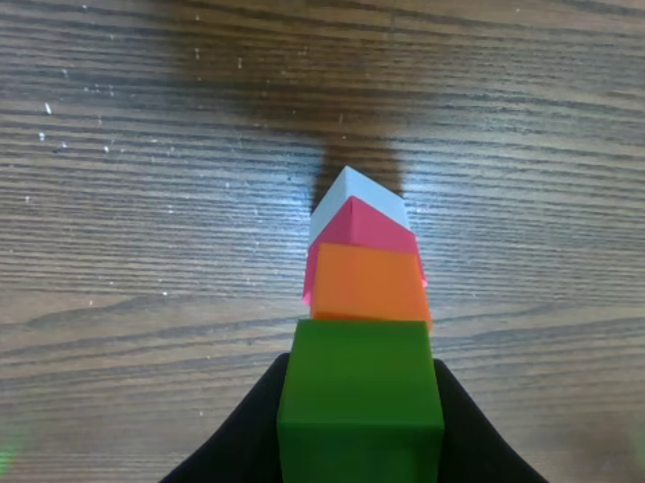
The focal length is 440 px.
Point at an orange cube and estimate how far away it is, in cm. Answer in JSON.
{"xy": [367, 289], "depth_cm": 10.1}
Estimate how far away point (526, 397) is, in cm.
23.7
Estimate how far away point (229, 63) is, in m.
0.138
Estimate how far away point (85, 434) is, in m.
0.240
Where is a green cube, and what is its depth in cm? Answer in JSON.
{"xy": [362, 416], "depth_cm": 7.1}
